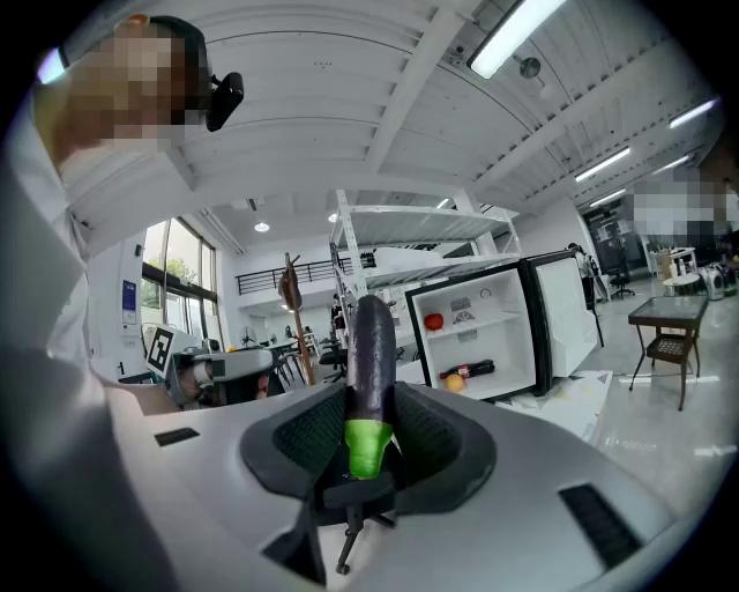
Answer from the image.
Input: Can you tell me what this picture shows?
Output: A fisheye view of a bright indoor workspace shows a dark eggplant-like object with a green end in a gripper, with an open mini fridge, white shelves and a small table behind it.
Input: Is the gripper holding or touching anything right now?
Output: Yes, it is holding a dark purple eggplant with a green end.
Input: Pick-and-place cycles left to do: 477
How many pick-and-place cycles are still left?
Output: 477 cycles
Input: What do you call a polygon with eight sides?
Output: A polygon with eight sides is called an octagon.
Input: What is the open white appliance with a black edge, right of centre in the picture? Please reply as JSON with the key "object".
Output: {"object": "mini fridge"}
Input: ok so the eggplant at (x=373, y=354) and pixel (x=514, y=198), which one is further away from the camera in this shot
Output: I'd go with pixel (x=514, y=198).
